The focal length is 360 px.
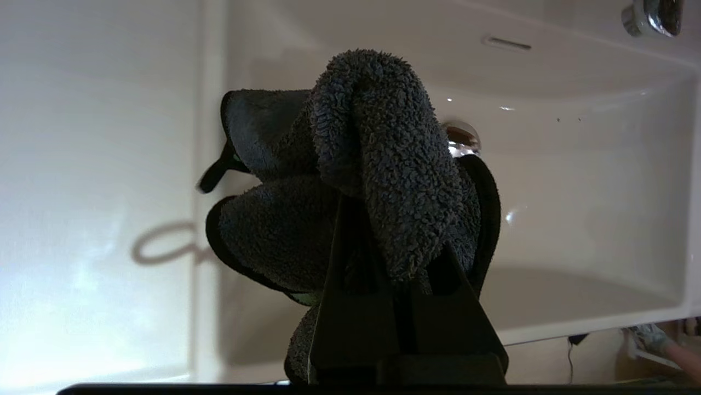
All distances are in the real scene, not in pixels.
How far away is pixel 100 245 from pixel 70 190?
0.051m

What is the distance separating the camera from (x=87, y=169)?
295 millimetres

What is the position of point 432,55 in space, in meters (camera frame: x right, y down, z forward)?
(0.094, -0.170, 0.412)

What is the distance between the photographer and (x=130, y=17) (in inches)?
12.04

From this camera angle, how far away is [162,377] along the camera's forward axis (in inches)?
11.94

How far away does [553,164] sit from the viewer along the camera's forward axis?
49.0 cm

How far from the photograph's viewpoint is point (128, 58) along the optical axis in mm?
305

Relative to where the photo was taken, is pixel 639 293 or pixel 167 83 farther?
pixel 639 293

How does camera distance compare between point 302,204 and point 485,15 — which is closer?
point 302,204

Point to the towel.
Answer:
(378, 164)

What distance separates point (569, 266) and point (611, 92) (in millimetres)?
246

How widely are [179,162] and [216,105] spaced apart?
0.073m

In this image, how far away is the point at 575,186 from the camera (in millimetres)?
496

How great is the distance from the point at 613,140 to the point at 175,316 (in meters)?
0.585

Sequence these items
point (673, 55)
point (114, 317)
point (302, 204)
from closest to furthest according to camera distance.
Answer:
point (302, 204), point (114, 317), point (673, 55)

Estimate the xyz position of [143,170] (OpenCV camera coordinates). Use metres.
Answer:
(-0.181, -0.028, 0.308)

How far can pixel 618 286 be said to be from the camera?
481 millimetres

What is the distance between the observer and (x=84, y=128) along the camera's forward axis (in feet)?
0.967
